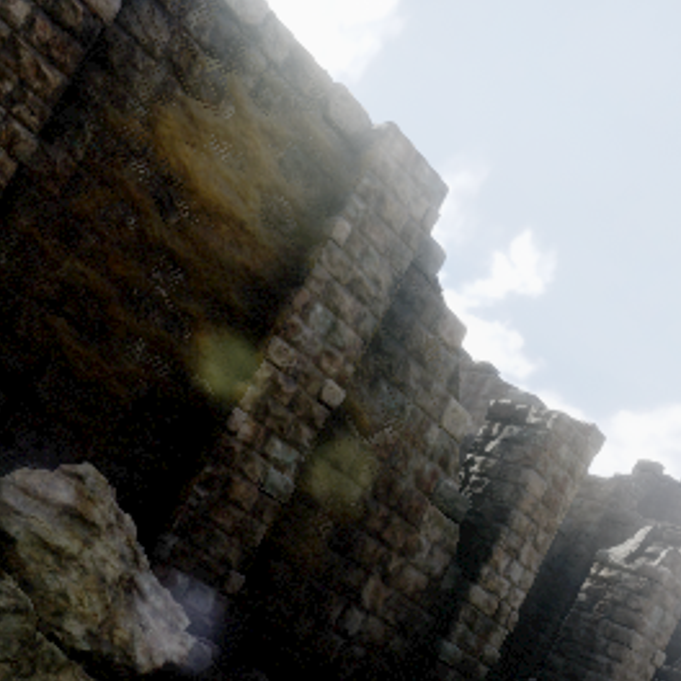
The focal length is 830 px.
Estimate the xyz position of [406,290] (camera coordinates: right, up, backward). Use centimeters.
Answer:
(81, 59, -1165)

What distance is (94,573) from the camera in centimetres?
640

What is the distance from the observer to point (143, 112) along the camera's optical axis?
29.7ft

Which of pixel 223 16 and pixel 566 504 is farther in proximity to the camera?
pixel 566 504

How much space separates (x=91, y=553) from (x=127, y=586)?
436 millimetres

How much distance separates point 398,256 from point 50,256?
4541 millimetres

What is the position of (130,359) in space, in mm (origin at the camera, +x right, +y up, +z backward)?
(-2343, -230, -8986)

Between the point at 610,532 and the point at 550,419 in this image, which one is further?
the point at 610,532

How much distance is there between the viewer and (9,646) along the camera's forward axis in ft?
18.4

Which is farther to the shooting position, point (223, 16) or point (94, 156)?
point (223, 16)

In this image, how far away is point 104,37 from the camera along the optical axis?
8.74 m

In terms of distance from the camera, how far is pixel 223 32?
963cm

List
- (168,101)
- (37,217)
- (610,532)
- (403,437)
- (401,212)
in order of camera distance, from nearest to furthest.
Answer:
1. (37,217)
2. (168,101)
3. (401,212)
4. (403,437)
5. (610,532)

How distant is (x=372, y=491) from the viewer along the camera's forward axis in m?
11.6

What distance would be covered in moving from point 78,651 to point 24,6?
592 cm

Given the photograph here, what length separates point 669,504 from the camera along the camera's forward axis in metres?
33.5

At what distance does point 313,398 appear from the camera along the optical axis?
406 inches

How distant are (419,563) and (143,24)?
8.04 metres

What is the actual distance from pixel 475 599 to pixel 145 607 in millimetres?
7274

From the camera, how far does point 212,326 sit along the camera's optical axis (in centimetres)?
965

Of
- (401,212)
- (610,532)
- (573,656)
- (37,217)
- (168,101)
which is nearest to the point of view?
(37,217)

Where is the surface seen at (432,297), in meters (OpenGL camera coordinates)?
(1.18, 0.50, -11.99)

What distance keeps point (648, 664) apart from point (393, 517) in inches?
296
